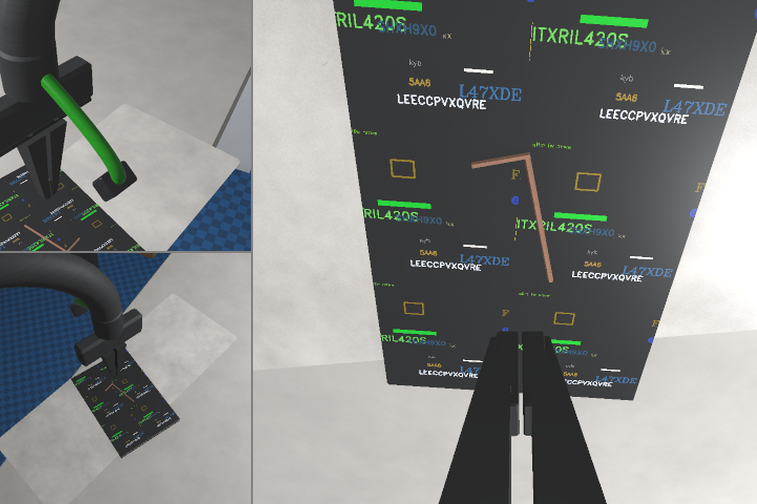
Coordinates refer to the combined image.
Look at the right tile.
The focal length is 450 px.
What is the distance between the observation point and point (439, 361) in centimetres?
28.8

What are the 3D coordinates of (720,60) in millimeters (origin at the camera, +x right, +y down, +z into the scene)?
(86, -77, 181)

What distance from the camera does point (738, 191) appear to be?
0.743 feet

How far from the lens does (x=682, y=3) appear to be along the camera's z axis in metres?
0.170

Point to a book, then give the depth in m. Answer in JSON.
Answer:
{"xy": [597, 163], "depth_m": 0.208}

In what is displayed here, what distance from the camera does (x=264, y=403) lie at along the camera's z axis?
341mm

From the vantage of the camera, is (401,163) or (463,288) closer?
(401,163)

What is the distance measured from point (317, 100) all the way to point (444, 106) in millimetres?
62

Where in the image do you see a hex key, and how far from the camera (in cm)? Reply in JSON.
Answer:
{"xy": [534, 198], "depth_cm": 21.6}

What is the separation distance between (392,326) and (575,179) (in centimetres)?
14.1

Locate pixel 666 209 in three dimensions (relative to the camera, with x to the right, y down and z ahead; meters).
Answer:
(0.079, -0.021, 0.220)

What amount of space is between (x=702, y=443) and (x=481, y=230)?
25.6cm

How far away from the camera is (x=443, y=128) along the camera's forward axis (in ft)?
0.663

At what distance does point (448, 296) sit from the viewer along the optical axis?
10.13 inches

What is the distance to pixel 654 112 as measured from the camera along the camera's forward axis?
0.636 feet

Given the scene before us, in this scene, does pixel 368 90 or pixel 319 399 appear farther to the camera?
pixel 319 399

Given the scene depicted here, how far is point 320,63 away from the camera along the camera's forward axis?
20.1 cm

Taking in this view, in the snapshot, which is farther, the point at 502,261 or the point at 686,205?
the point at 502,261

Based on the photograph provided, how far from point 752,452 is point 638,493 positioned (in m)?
0.102
